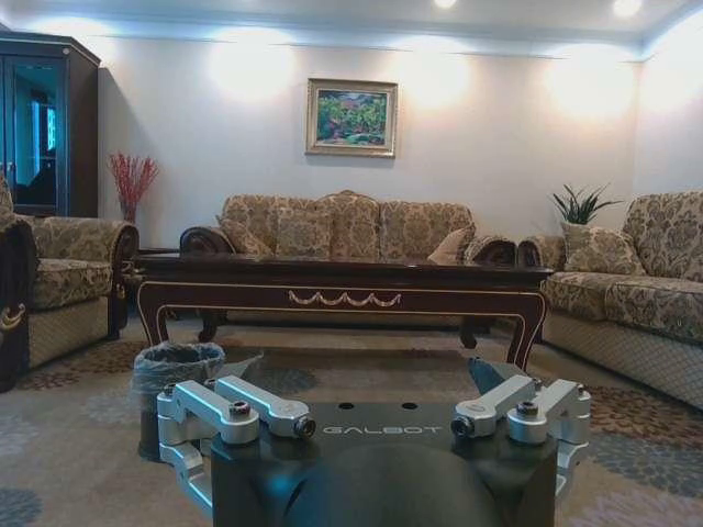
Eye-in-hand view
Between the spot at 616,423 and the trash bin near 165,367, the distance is 1.5 metres.
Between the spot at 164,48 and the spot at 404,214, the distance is 2.5 metres.
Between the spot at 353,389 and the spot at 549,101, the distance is 3.4 metres.
